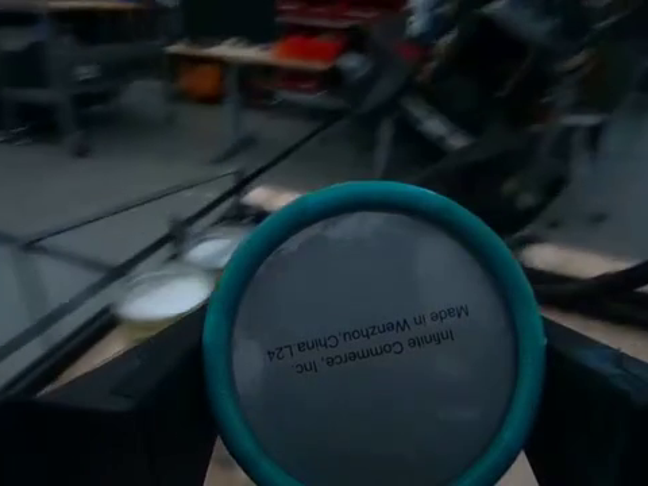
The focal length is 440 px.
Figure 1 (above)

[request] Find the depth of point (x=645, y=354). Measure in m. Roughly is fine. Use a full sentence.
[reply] Judging by eye, point (x=645, y=354) is 0.5 m from the camera.
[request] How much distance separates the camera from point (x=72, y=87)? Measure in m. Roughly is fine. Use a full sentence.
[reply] The camera sees point (x=72, y=87) at a depth of 3.2 m.
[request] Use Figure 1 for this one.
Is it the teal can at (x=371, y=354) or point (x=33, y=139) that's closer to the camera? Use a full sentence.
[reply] Between the teal can at (x=371, y=354) and point (x=33, y=139), the one that comes first in depth is the teal can at (x=371, y=354).
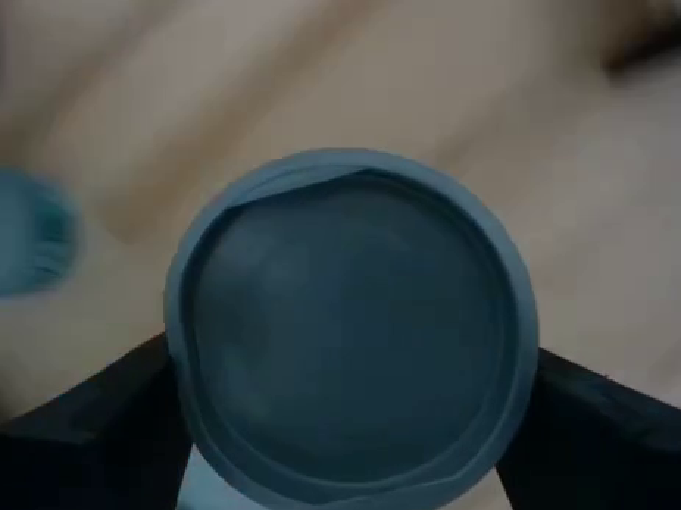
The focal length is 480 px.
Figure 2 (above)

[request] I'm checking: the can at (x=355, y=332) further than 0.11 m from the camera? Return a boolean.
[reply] false
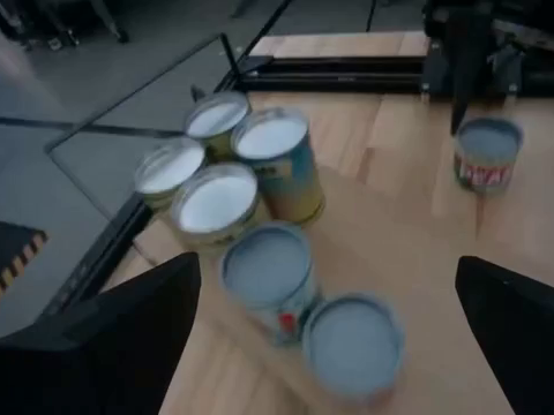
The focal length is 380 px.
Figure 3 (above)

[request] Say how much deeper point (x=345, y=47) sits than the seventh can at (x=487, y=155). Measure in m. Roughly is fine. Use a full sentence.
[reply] The depth of point (x=345, y=47) exceeds that of the seventh can at (x=487, y=155) by 0.3 m.
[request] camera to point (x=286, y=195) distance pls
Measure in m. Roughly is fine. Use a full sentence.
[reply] Relative to the camera, point (x=286, y=195) sits at a depth of 0.3 m.
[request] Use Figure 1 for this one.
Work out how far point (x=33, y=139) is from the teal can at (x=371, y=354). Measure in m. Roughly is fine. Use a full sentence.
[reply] The estimated distance from the teal can at (x=371, y=354) to point (x=33, y=139) is 4.2 m.
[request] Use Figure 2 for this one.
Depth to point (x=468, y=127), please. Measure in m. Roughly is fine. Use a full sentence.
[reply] Point (x=468, y=127) sits 0.2 m from the camera.
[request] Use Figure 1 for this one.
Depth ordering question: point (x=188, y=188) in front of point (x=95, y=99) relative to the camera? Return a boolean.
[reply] true
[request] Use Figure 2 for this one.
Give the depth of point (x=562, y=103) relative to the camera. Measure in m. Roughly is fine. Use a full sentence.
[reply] Point (x=562, y=103) appears at a camera distance of 0.2 m.
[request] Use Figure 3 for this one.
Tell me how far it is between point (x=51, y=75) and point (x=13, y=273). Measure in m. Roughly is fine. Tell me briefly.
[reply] Straight-line distance, point (x=51, y=75) to point (x=13, y=273): 2.1 m.
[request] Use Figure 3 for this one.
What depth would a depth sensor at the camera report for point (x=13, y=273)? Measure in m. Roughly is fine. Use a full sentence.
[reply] Point (x=13, y=273) is at a depth of 1.8 m.
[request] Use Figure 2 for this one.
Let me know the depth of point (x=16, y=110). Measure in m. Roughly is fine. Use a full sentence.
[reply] The camera is separated from point (x=16, y=110) by 0.2 m.
